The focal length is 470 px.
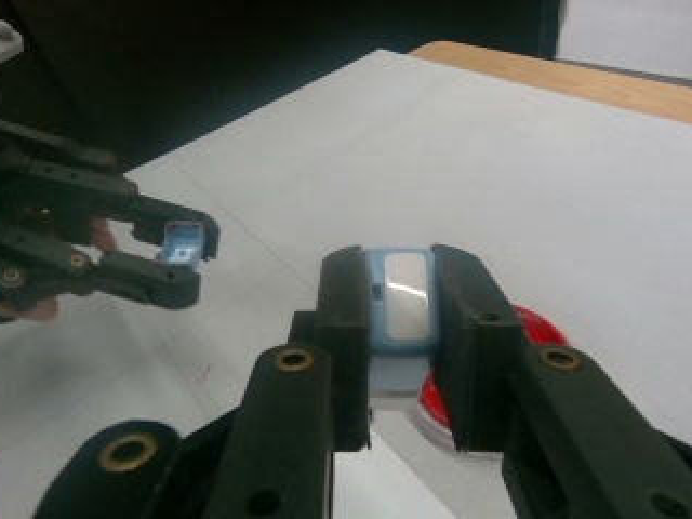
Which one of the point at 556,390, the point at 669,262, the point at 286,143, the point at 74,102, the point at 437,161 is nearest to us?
the point at 556,390

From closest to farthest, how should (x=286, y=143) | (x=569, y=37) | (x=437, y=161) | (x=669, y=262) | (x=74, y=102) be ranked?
(x=669, y=262)
(x=437, y=161)
(x=286, y=143)
(x=74, y=102)
(x=569, y=37)

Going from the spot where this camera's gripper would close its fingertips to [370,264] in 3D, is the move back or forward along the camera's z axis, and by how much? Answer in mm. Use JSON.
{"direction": "back", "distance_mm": 18}

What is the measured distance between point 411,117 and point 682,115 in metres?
0.228

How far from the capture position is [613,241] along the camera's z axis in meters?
0.278

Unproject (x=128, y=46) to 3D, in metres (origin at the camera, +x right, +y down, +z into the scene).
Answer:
(-0.409, -0.401, 0.887)

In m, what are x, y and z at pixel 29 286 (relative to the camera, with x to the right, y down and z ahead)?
(-0.122, 0.010, 0.182)

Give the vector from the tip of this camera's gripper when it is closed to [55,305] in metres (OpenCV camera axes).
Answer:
(-0.134, 0.013, 0.088)

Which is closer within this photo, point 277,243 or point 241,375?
point 241,375

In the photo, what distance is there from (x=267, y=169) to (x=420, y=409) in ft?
0.906

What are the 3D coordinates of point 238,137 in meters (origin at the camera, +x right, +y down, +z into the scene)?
(-0.108, -0.124, 0.477)

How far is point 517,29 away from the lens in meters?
1.268

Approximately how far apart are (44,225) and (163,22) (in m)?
0.808

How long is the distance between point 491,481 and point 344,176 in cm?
26.1

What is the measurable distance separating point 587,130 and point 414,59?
0.782 feet

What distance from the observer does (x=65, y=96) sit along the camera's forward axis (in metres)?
0.939

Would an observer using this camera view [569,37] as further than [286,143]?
Yes

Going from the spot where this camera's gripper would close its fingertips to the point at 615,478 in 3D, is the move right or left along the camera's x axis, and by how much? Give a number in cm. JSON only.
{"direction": "right", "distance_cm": 1.7}

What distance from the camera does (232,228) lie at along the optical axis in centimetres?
36.7

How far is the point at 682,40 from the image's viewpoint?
4.415ft

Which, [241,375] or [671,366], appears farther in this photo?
[241,375]

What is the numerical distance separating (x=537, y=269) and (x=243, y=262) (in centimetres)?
19.5

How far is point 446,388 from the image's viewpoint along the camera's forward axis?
8.5 cm

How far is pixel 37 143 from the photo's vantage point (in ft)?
0.700

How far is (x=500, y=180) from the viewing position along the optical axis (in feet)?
1.125

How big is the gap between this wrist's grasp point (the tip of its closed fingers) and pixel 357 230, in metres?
0.225

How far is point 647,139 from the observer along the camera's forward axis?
344mm
